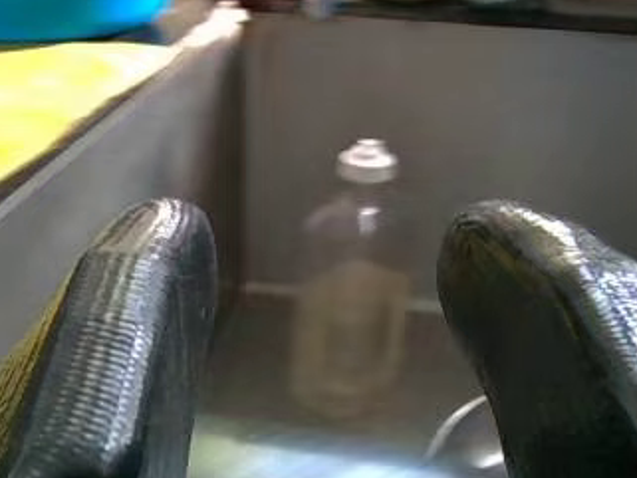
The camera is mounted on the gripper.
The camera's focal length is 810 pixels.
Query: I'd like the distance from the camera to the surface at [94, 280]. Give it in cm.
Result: 7.2
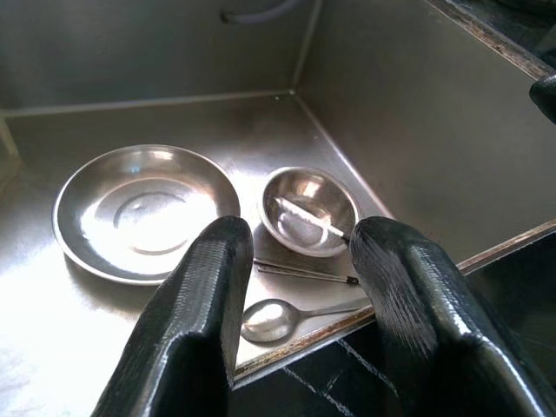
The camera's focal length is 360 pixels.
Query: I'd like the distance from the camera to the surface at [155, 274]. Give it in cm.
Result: 35.0
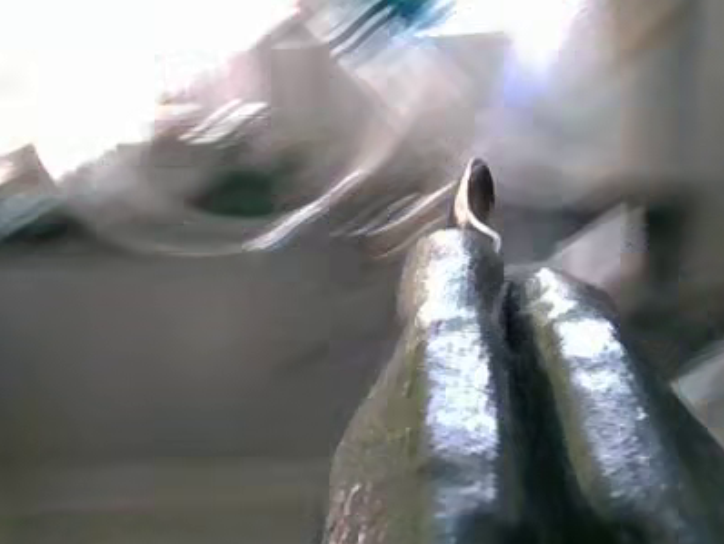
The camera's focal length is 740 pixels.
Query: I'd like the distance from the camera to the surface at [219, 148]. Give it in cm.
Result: 53.9
